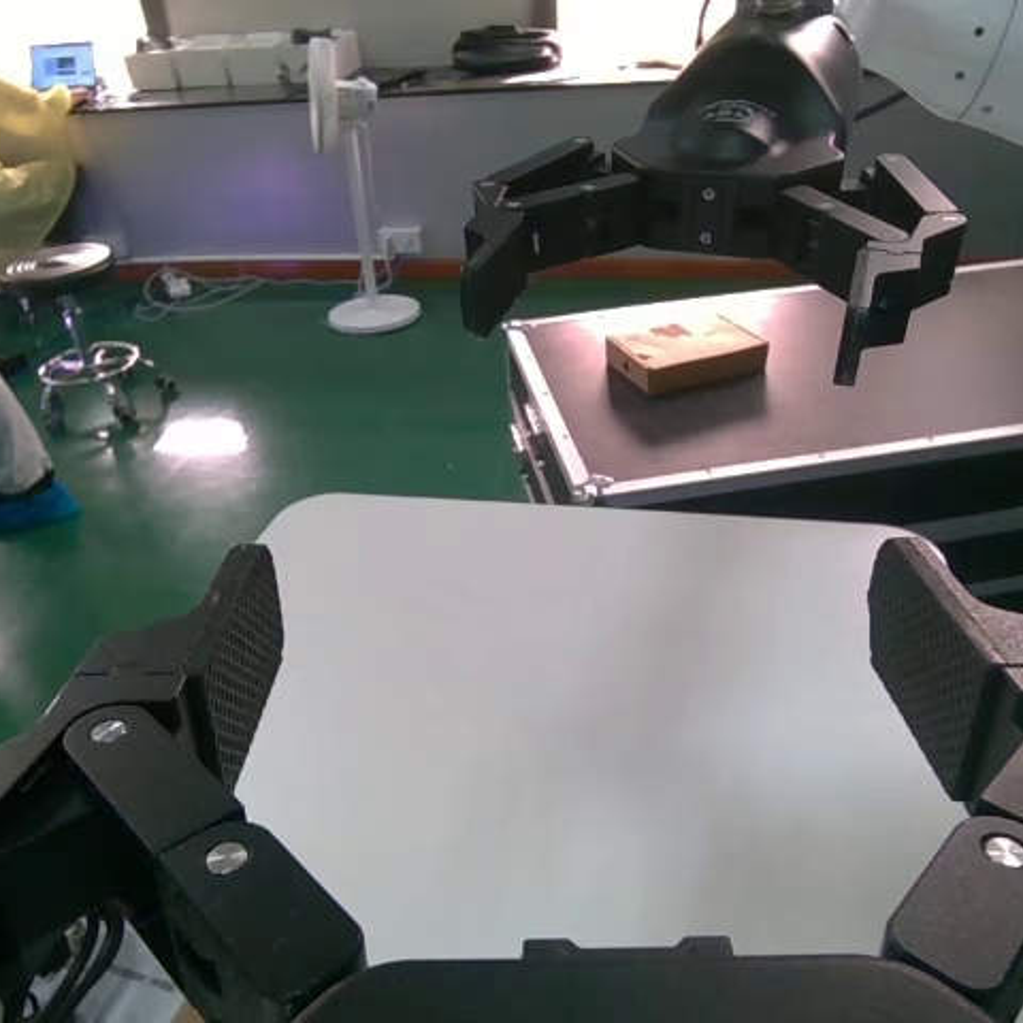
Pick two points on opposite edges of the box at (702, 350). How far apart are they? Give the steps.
True size ≈ 26.3 cm
Endpoints: (610, 364), (766, 342)
Size in the image = √((766 - 610)² + (364 - 342)²) = 158 px
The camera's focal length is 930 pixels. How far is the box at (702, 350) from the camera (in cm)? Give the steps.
Distance = focal length · true size / size in the image = 930 · 26.3 / 158 = 154.8 cm
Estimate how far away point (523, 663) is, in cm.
66.5
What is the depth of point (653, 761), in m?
0.586
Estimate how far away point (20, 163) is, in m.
3.368
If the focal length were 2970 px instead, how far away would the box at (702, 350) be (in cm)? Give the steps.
Distance = focal length · true size / size in the image = 2970 · 26.3 / 158 = 494.4 cm
